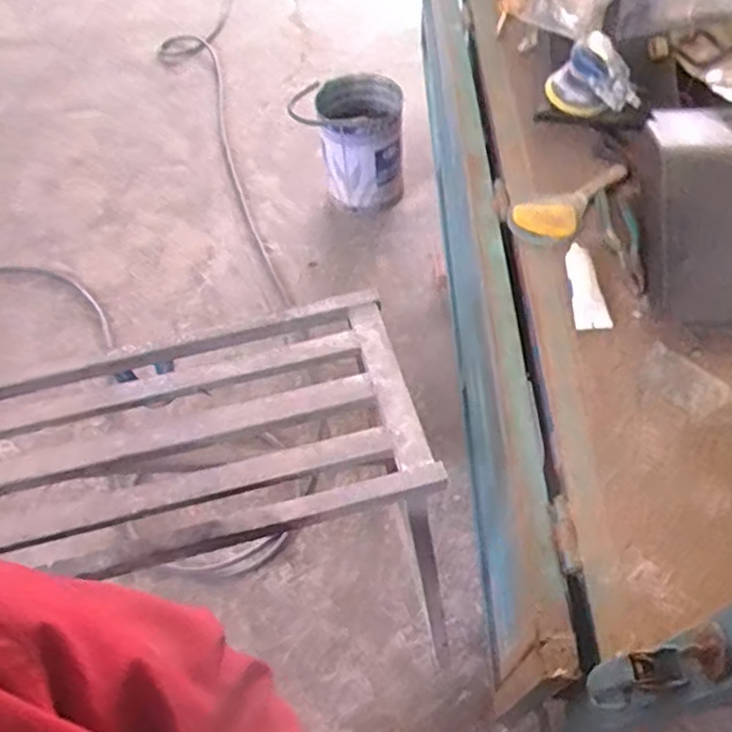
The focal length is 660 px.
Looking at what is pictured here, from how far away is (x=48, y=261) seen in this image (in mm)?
2240

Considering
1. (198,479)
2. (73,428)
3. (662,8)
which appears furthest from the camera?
(662,8)

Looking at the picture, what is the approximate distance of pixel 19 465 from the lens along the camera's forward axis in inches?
37.07

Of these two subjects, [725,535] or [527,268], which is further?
[527,268]

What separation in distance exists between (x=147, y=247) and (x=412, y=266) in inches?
35.12

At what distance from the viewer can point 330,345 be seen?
1.041m

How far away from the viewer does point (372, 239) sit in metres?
2.201

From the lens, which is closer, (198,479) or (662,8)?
(198,479)

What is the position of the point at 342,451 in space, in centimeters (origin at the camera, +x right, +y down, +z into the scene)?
(-3.2, 11.8, 90.3)

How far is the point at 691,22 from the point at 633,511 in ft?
3.349

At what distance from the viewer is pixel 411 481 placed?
86.3 cm

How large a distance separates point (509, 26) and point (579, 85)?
34.0 cm

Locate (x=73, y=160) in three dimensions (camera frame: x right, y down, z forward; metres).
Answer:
(-1.045, -0.735, 2.344)

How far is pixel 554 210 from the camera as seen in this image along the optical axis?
1109 millimetres

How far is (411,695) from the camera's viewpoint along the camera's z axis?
1379 millimetres

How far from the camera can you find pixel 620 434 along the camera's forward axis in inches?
34.60

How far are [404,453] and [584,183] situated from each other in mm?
590

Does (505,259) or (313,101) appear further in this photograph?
(313,101)

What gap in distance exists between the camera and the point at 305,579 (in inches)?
60.46

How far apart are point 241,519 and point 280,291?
1268 millimetres

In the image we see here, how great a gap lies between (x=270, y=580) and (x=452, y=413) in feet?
2.189

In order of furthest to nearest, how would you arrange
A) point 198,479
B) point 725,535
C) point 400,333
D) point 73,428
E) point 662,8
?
point 400,333
point 662,8
point 73,428
point 198,479
point 725,535

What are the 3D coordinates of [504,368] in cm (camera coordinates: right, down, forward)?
(21.8, 0.4, 103.1)
